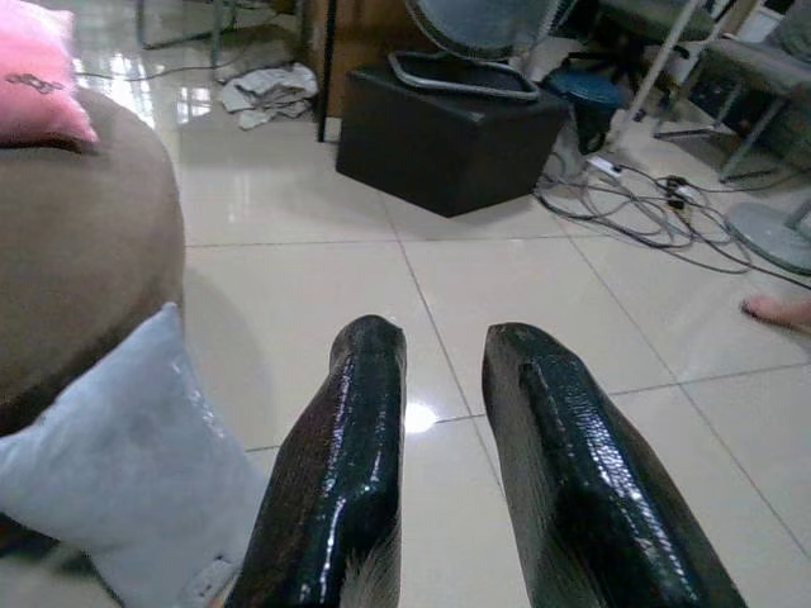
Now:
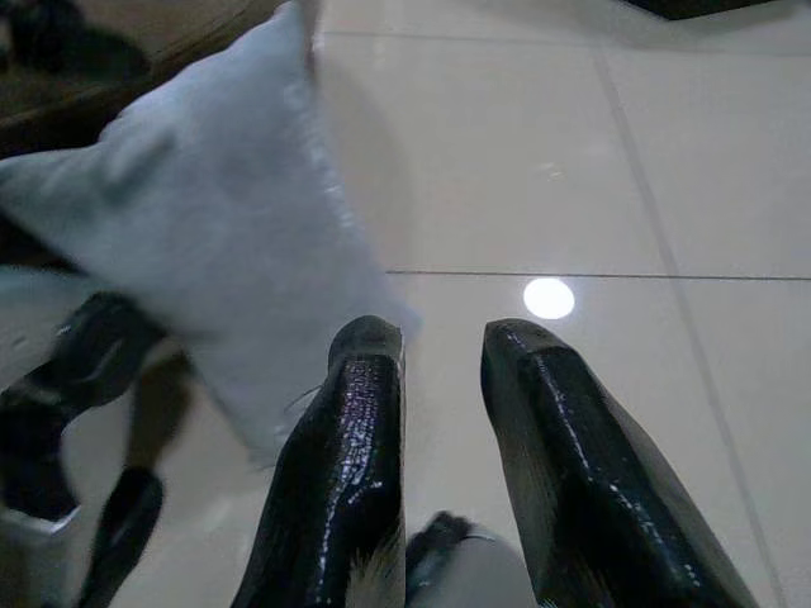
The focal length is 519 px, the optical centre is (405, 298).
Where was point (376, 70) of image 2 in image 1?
[228, 276]
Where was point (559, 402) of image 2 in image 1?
on the gripper
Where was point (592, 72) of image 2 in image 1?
[399, 262]
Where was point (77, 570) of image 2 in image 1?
out of view
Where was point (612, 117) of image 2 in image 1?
[417, 296]
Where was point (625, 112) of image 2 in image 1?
[426, 291]
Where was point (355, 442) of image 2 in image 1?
on the gripper
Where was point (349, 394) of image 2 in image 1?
on the gripper
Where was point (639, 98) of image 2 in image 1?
[434, 279]
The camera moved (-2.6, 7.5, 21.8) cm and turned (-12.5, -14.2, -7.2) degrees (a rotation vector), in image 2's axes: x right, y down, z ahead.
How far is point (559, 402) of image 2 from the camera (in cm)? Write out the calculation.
Match in image 1: it moves with the camera, so can't triangulate
Depth by eye ≈ 6.7 cm
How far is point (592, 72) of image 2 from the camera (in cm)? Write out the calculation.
Match in image 1: (399, 262)
Lens distortion: small
Corrected for the turn = (399, 262) rotated by (12.5, 14.2, 7.2) degrees = (545, 149)
Shift in y = 149 − 72 = 77 px
Pixels from centre = 149 − 298 = -149 px
Depth = (focal length × move down − pixels from centre × move ahead) / shift = (519 × 7.5 − (-149) × 21.8) / 77 = (3892.5 − (-3248.2)) / 77 = 7140.7 / 77 = 92.7 cm
